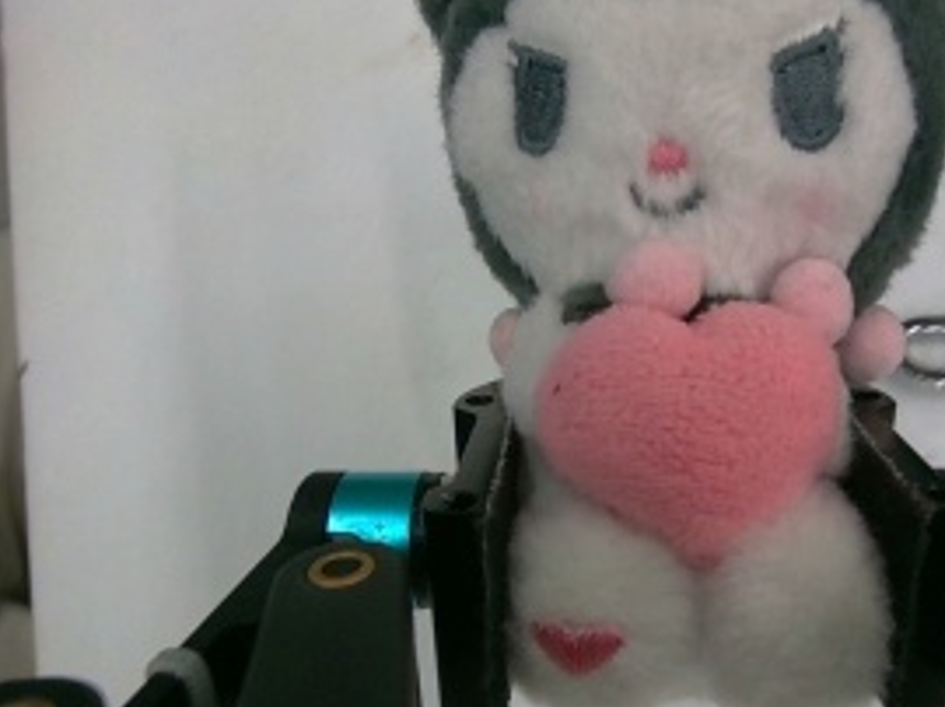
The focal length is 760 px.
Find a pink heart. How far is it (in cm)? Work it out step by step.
Position in the image: (687, 407)
Opposite edges: (620, 513), (763, 306)
Apparent span = √((763 − 620)² + (513 − 306)²) = 252 px
Actual span ≈ 2.6 cm
Distance from the camera = focal length × actual span ÷ apparent span = 760 × 2.6 ÷ 252 = 7.8 cm
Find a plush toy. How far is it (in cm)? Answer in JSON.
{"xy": [698, 131], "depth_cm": 7.7}
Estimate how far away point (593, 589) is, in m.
0.08
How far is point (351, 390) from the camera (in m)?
0.21
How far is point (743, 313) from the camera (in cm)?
7.7
